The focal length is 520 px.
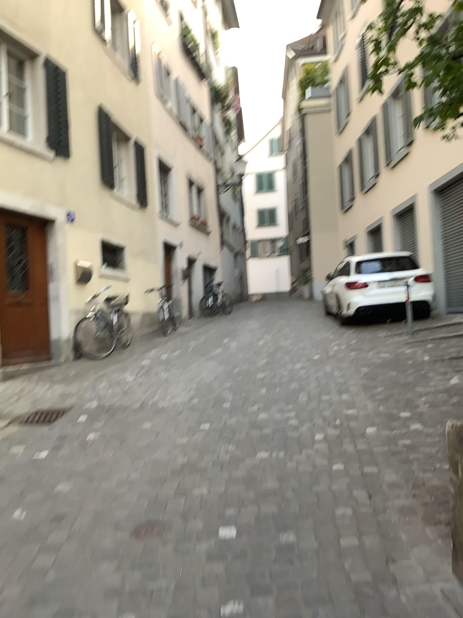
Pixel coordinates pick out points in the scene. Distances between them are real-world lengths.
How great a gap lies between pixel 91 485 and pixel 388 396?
268cm

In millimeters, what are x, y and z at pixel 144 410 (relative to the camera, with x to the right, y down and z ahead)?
(-826, 971, 4855)

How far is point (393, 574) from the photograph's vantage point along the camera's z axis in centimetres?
212

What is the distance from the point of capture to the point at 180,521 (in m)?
2.72

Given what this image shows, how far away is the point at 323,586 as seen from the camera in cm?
208

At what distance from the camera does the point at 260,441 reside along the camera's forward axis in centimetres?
381

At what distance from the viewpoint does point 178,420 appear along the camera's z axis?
448cm

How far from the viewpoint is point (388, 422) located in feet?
13.0

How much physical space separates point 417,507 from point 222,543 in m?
1.02

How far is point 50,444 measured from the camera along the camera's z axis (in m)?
4.08

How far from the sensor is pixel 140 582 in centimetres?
223

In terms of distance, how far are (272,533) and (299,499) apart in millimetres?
366

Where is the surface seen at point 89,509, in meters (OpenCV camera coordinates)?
(-0.82, 1.16, 2.96)

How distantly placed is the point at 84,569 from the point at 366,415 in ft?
8.38

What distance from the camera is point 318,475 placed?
313cm

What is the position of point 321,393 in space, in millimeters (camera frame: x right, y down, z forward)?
(847, 827, 4949)
